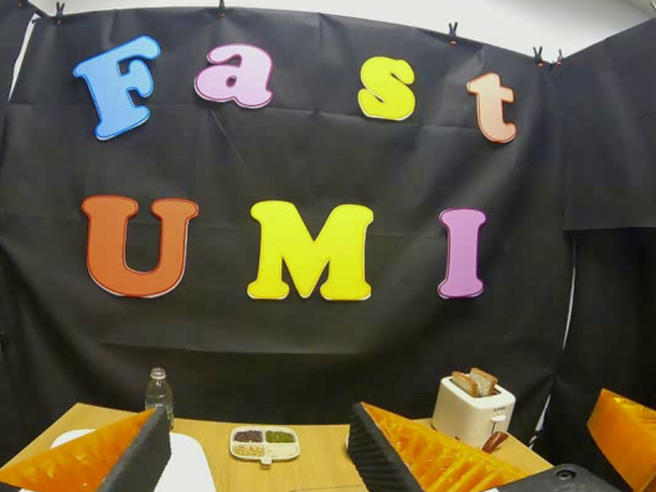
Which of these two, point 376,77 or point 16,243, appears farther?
point 376,77

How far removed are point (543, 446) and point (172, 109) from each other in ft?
5.352

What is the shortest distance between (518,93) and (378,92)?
0.498 metres

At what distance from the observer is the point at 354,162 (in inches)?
41.57

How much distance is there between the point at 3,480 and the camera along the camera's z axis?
5.8 centimetres

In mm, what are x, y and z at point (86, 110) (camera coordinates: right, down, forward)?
(-659, -432, 889)

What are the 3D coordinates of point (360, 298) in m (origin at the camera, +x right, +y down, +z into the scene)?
(0.089, 0.158, 1.052)

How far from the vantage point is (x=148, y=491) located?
9.7 cm

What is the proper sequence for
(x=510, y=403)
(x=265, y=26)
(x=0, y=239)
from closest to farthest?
1. (x=510, y=403)
2. (x=0, y=239)
3. (x=265, y=26)

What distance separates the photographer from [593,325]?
3.239ft

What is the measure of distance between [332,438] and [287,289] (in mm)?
447

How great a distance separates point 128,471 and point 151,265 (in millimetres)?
942

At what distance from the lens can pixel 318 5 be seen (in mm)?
1067

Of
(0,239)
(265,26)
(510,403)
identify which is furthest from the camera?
(265,26)

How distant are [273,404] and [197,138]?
842 millimetres

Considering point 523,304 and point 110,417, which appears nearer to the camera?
point 110,417

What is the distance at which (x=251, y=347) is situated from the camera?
98.5cm

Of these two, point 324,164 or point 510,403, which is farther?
point 324,164

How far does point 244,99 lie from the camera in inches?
39.12

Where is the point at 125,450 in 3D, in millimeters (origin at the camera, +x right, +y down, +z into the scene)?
(-60, 74, 96)

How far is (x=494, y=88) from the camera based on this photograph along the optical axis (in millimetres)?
1115

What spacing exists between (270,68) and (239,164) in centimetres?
33.6

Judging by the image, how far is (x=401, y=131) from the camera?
1079mm
